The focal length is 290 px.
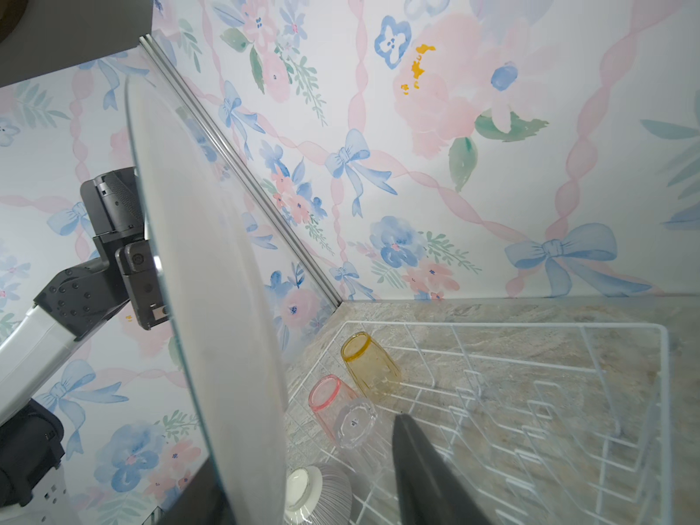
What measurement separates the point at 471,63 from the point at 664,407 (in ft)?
1.385

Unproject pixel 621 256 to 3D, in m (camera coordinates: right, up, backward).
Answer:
(0.369, 0.008, -0.442)

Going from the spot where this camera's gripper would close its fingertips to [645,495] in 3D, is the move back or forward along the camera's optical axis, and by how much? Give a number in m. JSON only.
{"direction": "forward", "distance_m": 0.193}

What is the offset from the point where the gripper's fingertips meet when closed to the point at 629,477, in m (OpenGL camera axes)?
(0.269, -0.138, -0.208)

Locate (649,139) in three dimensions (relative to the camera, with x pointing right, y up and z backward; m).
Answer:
(0.326, 0.126, -0.356)

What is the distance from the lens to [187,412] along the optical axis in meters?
0.763

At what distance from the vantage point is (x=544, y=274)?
52.6 centimetres

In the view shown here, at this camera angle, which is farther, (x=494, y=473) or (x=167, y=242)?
(x=494, y=473)

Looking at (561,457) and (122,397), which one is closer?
(561,457)

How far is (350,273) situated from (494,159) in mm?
533

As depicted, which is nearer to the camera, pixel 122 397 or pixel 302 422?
pixel 302 422

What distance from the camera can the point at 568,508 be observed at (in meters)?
0.307

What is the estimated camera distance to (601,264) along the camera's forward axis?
462 mm

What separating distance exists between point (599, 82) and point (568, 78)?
2.8cm

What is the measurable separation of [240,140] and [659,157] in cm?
85.7

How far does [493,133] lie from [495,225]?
14.9cm

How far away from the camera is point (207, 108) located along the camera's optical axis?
2.800 ft

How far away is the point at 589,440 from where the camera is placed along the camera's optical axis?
339 mm

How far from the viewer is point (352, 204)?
2.373ft

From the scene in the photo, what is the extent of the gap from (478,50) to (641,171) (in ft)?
0.765

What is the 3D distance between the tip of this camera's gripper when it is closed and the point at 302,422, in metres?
0.616

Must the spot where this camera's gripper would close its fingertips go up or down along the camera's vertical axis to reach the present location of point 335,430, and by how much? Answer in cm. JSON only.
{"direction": "down", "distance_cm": 16.6}

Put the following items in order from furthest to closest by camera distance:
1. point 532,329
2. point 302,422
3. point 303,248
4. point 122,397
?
1. point 303,248
2. point 122,397
3. point 302,422
4. point 532,329

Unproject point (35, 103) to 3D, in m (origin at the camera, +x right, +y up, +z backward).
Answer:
(-0.741, 0.352, -0.624)

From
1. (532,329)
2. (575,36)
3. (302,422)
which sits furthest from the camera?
(302,422)

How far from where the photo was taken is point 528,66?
37.6cm

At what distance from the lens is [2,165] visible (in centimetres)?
57.7
